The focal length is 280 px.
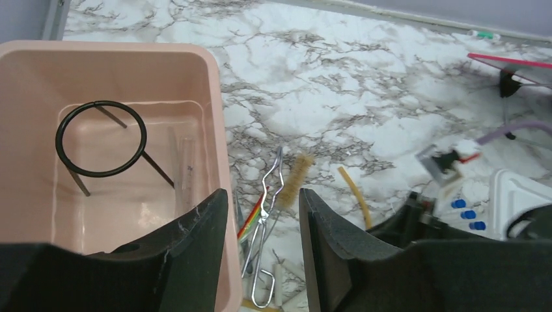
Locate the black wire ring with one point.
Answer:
(96, 102)

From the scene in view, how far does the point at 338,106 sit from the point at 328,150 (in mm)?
89

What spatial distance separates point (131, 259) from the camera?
57mm

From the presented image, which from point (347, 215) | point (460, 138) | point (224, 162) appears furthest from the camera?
point (460, 138)

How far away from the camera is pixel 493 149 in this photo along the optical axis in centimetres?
56.6

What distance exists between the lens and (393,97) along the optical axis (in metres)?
0.544

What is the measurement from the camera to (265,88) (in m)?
0.484

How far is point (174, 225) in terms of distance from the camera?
3.69 inches

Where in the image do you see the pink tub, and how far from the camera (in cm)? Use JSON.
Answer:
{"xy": [217, 129], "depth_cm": 29.2}

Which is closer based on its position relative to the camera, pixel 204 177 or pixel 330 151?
pixel 204 177

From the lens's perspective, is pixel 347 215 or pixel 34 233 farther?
pixel 347 215

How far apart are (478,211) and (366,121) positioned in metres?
0.266

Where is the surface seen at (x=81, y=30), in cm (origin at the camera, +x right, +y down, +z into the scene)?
(-31.2, -20.4, 43.9)

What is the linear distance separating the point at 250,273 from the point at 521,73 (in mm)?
642

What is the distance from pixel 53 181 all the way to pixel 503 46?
3.052 ft

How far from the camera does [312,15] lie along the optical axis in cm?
55.6

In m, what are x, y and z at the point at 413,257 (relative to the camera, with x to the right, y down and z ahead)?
(0.019, 0.014, 0.039)

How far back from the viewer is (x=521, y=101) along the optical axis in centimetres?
62.7

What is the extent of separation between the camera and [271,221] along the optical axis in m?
0.422
